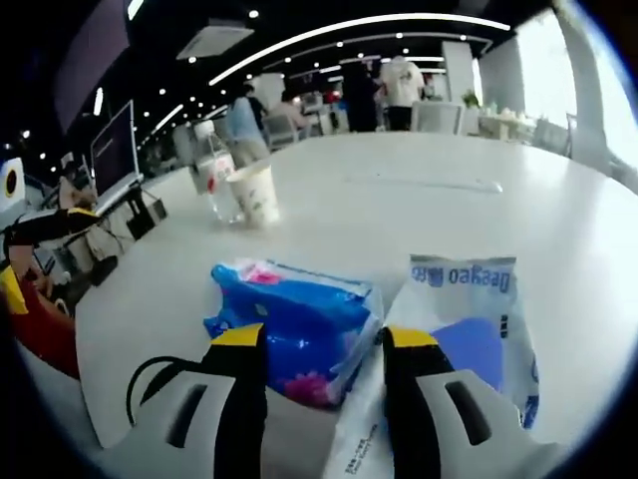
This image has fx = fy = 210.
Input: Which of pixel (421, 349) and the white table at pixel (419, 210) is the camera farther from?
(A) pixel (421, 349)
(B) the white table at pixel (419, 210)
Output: (B)
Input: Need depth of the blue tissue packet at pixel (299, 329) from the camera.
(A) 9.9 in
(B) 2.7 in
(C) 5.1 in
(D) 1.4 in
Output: (C)
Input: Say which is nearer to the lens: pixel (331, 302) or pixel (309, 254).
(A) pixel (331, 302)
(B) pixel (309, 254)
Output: (A)
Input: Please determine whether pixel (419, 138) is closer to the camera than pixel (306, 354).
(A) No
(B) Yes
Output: (A)
